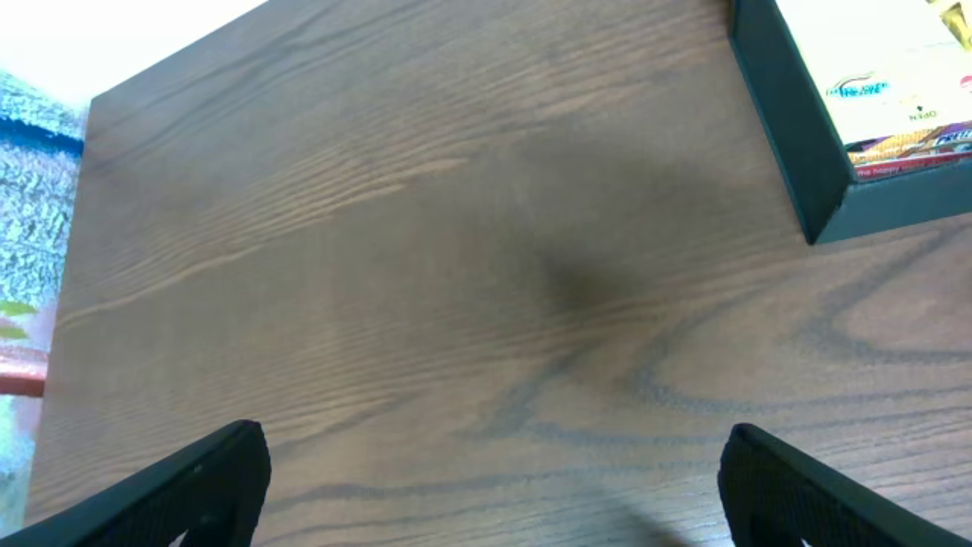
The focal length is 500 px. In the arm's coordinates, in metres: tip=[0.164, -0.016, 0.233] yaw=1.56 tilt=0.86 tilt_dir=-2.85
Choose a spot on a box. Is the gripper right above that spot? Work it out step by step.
Box: at (905, 189)
Where the gripper would land: (615, 455)
Offset right in the picture ≈ 0.165 m
Offset up in the picture ≈ 0.130 m
Picture right, in the arm's axes = (cos(yaw), sin(yaw)) = (cos(1.56), sin(1.56)) = (0.011, 1.000)
Picture up, in the arm's axes = (-sin(yaw), cos(yaw)) = (-1.000, 0.011)
Move = offset right · picture right + offset up · picture up = 0.165 · (0.011, 1.000) + 0.130 · (-1.000, 0.011) = (-0.128, 0.166) m
New position = tip + move = (0.164, -0.016) + (-0.128, 0.166) = (0.036, 0.150) m
Distance to move = √((-0.128)² + 0.166²) = 0.210 m
Lined up (within 0.02 m)? 0.210 ≥ 0.02, so no
